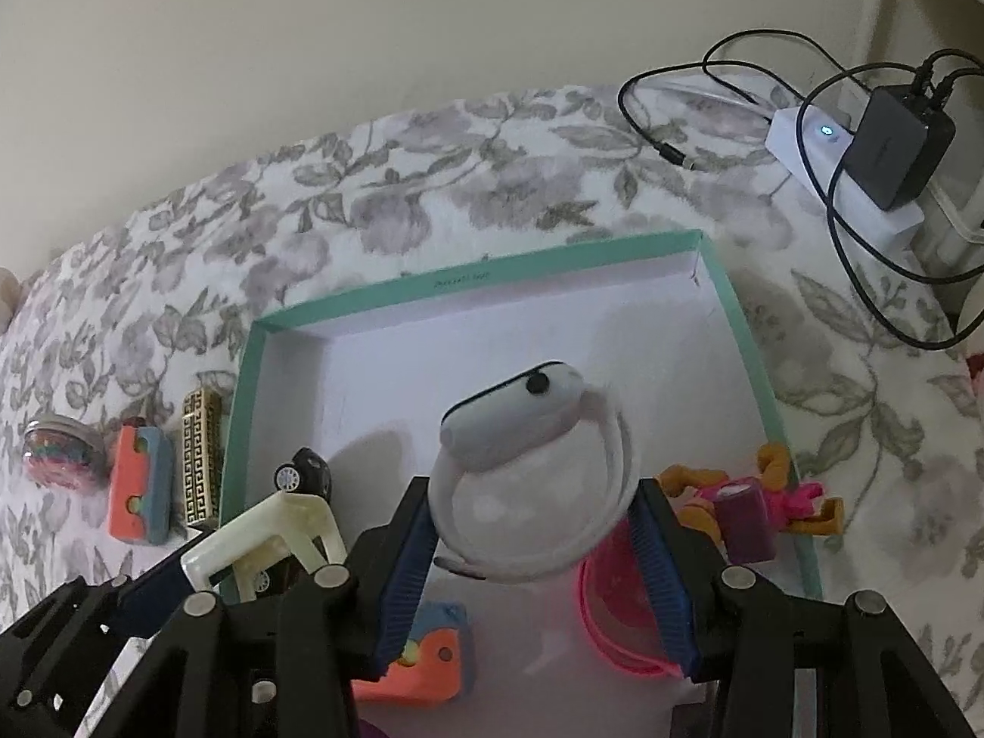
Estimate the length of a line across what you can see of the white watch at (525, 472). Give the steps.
True size ≈ 5.3 cm
Edges: (428, 486), (633, 458)
Size in pixels = √((633 − 428)² + (486 − 458)²) = 207 px
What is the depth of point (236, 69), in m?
0.304
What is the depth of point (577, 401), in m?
0.108
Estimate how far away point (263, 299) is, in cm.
26.3
